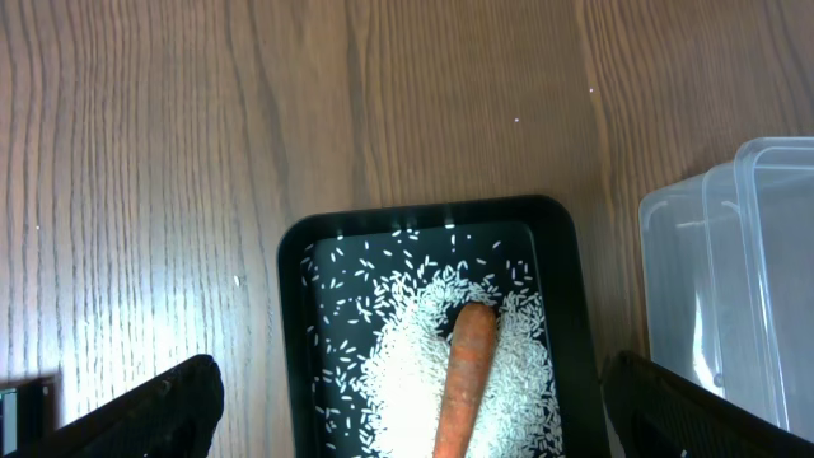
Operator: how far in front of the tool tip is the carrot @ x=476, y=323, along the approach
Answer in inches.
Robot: 5.5
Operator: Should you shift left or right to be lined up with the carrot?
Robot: right
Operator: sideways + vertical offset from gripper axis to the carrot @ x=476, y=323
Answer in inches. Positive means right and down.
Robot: (1.7, 3.8)
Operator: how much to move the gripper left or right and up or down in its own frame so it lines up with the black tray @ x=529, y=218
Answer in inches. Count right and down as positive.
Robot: (3.4, 2.0)
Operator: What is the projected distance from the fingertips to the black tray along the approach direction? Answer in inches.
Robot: 7.8
